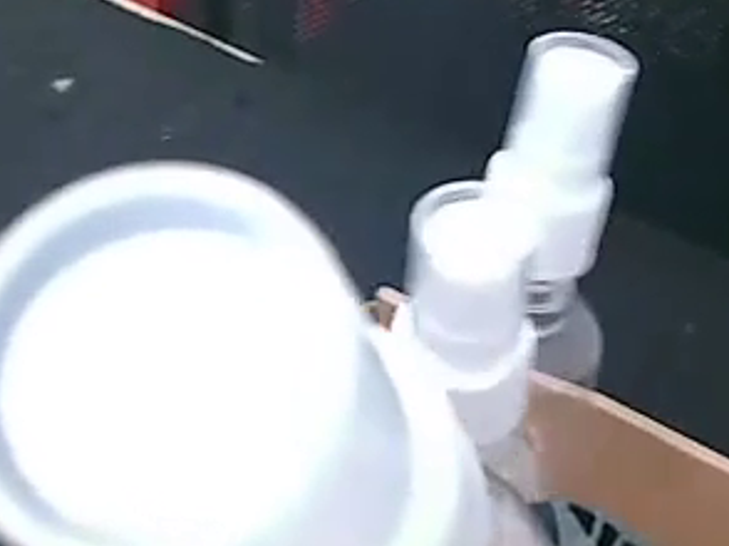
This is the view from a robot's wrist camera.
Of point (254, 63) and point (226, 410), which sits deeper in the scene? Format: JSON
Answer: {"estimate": "point (254, 63)"}
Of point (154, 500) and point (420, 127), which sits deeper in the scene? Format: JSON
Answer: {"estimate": "point (420, 127)"}
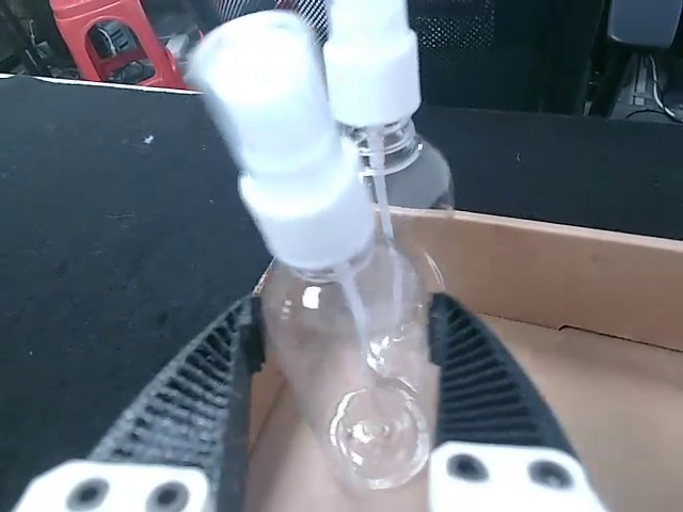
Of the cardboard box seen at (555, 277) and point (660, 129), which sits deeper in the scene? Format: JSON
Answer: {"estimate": "point (660, 129)"}
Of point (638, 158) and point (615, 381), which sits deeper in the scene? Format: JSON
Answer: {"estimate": "point (638, 158)"}
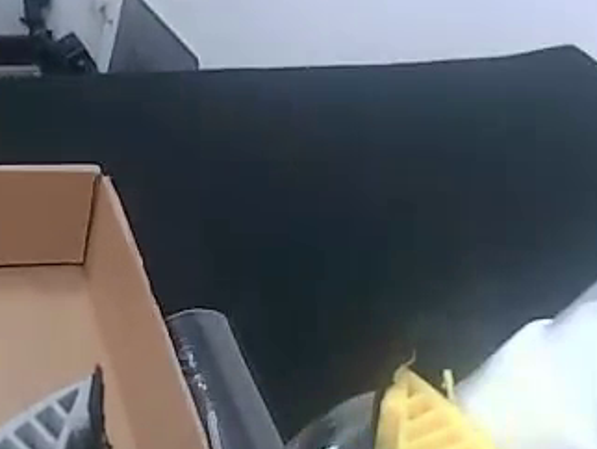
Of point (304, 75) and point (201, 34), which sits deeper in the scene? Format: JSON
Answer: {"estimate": "point (201, 34)"}
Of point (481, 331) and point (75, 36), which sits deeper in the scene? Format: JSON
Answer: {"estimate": "point (75, 36)"}
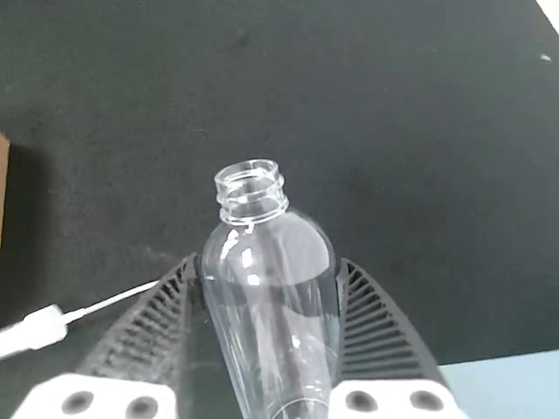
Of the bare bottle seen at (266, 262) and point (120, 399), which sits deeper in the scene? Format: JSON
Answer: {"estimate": "bare bottle seen at (266, 262)"}
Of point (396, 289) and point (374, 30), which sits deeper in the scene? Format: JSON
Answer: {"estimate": "point (374, 30)"}
